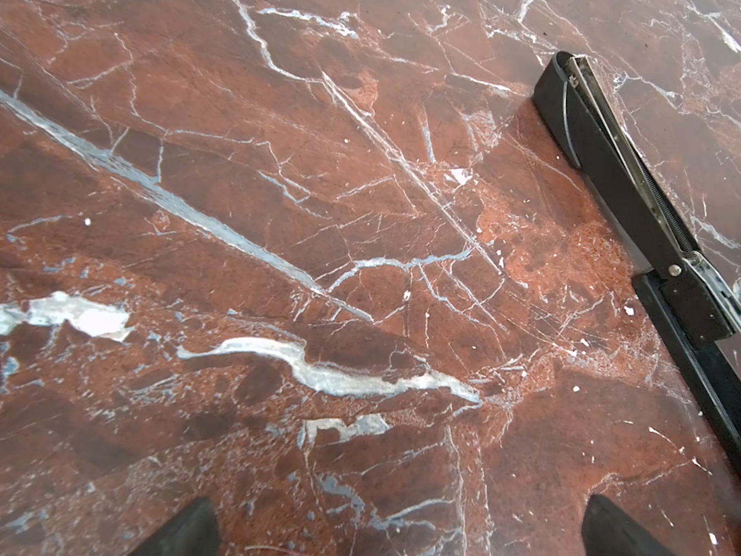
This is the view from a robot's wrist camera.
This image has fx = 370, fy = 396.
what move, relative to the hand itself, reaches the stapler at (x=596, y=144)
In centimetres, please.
right by 12, then up by 7, then forward by 18

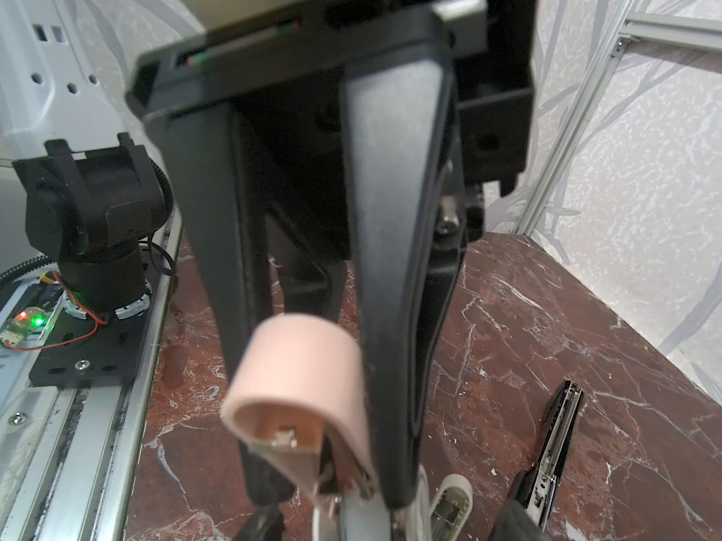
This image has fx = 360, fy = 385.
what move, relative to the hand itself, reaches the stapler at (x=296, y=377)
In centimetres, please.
left by 1, then up by 5, then back by 2

